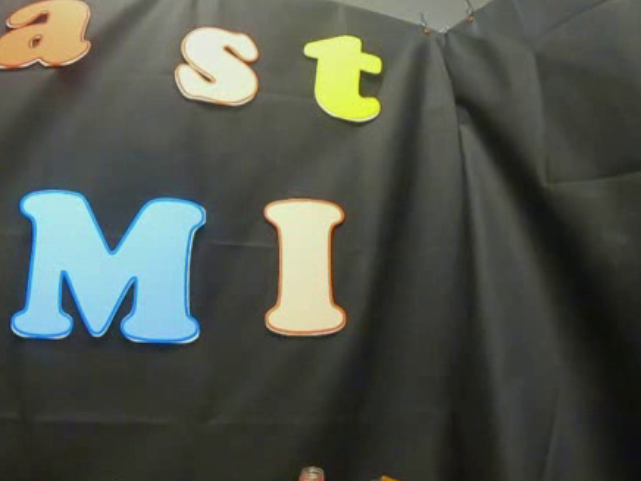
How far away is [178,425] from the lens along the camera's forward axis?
81.0 centimetres

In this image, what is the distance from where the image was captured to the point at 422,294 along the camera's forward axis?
3.275 feet

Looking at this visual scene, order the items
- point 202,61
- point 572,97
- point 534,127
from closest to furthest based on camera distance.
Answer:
point 572,97 → point 534,127 → point 202,61

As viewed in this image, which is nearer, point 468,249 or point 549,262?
point 549,262

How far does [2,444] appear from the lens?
25.99 inches

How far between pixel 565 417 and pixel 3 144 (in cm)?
123.4

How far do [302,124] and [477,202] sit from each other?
44.5 centimetres

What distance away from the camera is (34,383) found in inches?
28.36

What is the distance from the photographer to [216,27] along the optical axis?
1.064 m

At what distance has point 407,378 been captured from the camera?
93.4 cm

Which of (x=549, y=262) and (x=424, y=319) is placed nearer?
(x=549, y=262)

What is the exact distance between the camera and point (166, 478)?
77.4cm

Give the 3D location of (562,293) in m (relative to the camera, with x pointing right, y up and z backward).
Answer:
(0.464, -0.099, -0.806)

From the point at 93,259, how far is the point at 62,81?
1.531ft

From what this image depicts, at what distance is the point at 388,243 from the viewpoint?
42.12 inches

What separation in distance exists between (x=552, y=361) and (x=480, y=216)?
368 millimetres

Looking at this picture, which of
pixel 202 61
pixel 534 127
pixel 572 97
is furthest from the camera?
pixel 202 61

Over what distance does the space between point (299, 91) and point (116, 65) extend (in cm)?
43.8

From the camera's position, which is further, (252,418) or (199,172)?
(199,172)

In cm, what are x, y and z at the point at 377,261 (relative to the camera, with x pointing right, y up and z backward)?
(12.8, -5.1, -105.1)

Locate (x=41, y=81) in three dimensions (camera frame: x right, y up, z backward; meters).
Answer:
(-0.585, 0.417, -0.845)

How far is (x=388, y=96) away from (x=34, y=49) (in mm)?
887

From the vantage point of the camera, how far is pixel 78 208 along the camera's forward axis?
0.826 meters
